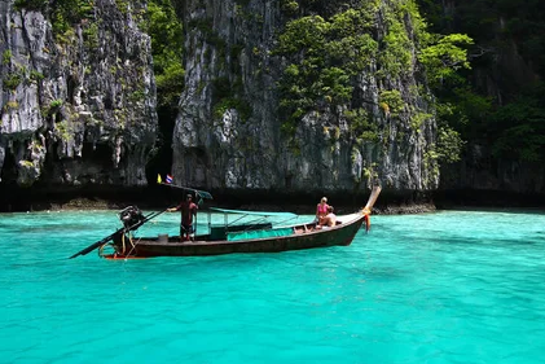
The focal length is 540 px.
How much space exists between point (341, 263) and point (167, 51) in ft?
97.7

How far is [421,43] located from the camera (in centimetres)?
3450

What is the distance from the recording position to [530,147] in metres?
33.2

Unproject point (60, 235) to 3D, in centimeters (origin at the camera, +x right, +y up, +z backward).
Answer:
(-728, -182, -1892)

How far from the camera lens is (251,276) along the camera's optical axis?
38.3ft

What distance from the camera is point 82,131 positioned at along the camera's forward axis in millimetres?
31554

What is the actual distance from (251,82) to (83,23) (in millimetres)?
10816

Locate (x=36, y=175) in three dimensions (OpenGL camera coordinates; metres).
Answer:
(-12.54, 0.36, -29.34)

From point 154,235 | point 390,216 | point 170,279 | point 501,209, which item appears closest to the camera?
point 170,279

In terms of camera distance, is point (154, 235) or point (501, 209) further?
point (501, 209)

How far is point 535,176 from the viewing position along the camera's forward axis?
116 ft

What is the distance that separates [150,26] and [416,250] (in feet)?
94.4

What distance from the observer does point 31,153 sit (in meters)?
29.1

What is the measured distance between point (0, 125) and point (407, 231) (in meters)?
20.9

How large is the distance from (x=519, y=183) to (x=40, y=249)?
1205 inches

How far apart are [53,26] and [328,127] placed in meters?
16.7

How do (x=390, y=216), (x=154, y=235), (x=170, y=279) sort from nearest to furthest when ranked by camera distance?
(x=170, y=279) → (x=154, y=235) → (x=390, y=216)

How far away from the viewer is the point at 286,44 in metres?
29.6

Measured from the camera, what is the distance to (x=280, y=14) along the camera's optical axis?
30295mm

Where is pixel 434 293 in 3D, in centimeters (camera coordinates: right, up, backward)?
(295, -203, -976)

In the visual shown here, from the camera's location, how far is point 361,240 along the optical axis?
17.7 metres

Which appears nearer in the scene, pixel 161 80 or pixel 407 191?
pixel 407 191

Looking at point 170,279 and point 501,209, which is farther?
point 501,209
